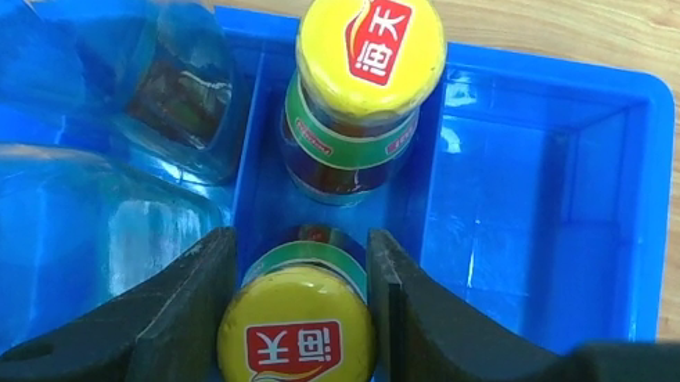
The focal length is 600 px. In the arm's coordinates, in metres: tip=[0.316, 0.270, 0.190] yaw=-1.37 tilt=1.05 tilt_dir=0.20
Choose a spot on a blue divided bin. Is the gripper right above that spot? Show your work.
Blue divided bin: pixel (522, 206)
Spot straight below the gripper: (300, 246)
Offset right in the picture ≈ 0.112 m
Offset up in the picture ≈ 0.029 m
Picture right, in the arm's axes = (cos(yaw), sin(yaw)) = (cos(-1.37), sin(-1.37)) = (0.199, -0.980)
Picture up, in the arm's axes = (-sin(yaw), cos(yaw)) = (0.980, 0.199)
Move = offset right * picture right + offset up * picture up = 0.112 * (0.199, -0.980) + 0.029 * (0.980, 0.199) = (0.051, -0.104) m
Target = tip + move = (0.316, 0.270) + (0.051, -0.104) = (0.367, 0.166) m
Distance to move = sqrt(0.051^2 + (-0.104)^2) = 0.116 m
Lined up (within 0.02 m)? 0.116 >= 0.02, so no
